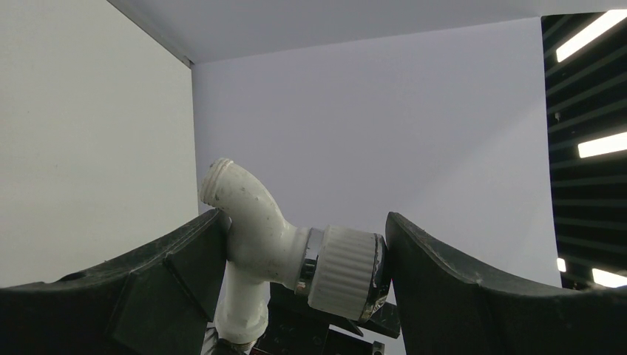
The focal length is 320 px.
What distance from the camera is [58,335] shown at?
0.06 m

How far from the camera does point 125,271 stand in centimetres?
7.6

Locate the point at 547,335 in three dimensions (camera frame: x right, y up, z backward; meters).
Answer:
(0.035, -0.024, -0.049)

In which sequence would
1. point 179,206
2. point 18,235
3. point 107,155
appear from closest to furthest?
point 18,235 → point 107,155 → point 179,206

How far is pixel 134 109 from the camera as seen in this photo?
61.6 centimetres

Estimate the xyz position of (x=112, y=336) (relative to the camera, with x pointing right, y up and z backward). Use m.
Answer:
(-0.042, -0.032, -0.065)

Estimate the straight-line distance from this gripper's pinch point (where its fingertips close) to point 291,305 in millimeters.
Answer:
122

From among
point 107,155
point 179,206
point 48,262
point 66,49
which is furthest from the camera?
point 179,206

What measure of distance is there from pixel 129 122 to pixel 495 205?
828 millimetres

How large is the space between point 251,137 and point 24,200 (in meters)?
0.53

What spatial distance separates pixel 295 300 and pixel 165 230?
20.91 inches

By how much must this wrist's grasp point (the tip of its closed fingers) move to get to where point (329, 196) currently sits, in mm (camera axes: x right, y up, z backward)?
(35, -23, -690)

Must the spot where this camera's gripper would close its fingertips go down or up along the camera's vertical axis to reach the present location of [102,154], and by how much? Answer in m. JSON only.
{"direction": "up", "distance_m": 0.060}

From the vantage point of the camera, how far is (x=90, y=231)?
0.49m

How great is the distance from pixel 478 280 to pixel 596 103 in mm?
2305

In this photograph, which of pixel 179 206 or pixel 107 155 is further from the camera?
pixel 179 206

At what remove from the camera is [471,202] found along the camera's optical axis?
0.79 meters

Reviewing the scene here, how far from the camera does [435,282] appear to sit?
0.09m

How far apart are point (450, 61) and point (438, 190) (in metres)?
0.34

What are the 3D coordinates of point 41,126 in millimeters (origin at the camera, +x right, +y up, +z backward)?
(-371, 73, -426)

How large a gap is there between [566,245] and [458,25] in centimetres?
195.8

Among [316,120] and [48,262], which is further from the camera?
[316,120]

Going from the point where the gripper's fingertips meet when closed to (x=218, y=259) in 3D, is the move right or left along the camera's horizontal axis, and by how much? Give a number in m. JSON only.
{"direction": "left", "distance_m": 0.036}

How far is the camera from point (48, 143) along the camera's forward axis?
16.98 inches

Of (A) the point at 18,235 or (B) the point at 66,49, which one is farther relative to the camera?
(B) the point at 66,49

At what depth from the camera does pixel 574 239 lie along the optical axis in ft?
6.55

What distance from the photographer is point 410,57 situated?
0.84m
